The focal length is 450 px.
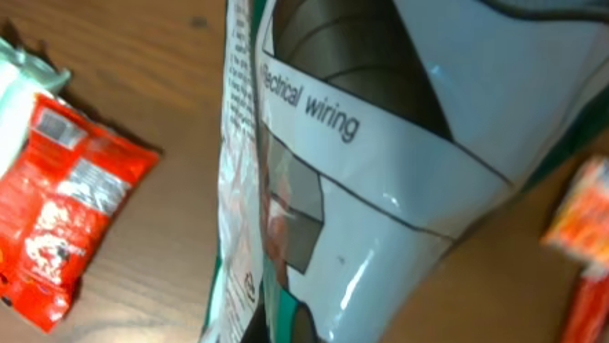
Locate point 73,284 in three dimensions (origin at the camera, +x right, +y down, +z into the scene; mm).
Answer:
(-189, 93, 358)

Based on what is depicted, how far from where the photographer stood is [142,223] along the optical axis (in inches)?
14.72

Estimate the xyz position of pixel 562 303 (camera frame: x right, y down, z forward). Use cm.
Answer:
(21.3, 10.9, 37.2)

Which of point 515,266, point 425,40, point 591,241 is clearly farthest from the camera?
point 515,266

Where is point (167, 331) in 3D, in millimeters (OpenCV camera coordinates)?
(-114, 132, 365)

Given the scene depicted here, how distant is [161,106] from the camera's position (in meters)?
0.385

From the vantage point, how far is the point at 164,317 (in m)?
0.366

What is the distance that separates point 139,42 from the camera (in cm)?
39.2

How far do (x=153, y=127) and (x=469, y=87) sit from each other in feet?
1.191

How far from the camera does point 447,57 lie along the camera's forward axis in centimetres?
5.5

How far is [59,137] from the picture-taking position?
35.2 centimetres

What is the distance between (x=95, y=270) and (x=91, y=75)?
17.0 centimetres

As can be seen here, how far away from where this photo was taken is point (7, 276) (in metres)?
0.349

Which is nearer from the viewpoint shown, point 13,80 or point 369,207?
point 369,207

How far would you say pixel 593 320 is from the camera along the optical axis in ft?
1.175

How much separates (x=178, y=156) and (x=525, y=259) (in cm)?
30.5

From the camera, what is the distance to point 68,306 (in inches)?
14.36

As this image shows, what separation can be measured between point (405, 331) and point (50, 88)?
14.12 inches

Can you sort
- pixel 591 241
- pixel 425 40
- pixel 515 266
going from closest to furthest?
1. pixel 425 40
2. pixel 591 241
3. pixel 515 266

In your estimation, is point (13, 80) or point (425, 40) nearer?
point (425, 40)

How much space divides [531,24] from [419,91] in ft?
0.047

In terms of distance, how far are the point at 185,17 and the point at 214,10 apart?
0.026 m
